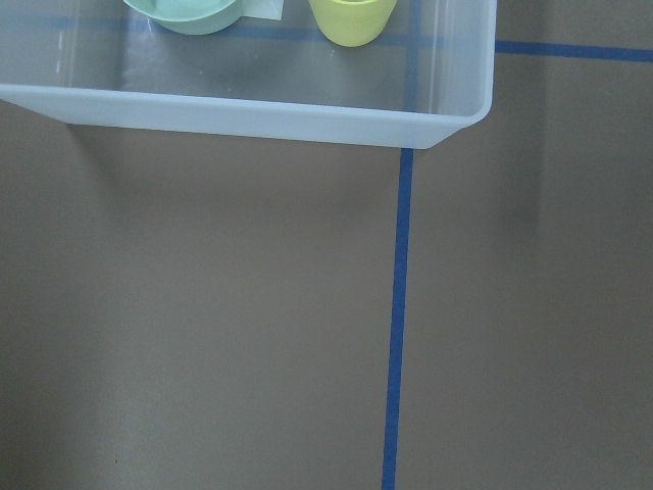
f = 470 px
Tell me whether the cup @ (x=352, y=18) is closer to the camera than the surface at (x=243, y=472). Yep.
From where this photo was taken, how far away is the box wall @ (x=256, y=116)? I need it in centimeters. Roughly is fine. The depth is 30 cm.
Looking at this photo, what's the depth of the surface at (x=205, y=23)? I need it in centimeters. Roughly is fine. It's roughly 35 cm from the lens.
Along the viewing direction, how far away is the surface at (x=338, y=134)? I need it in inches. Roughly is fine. Approximately 13 in.
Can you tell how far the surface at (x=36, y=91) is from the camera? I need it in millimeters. About 280 mm from the camera.
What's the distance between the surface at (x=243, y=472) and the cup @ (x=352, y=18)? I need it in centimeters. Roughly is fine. About 34 cm apart.
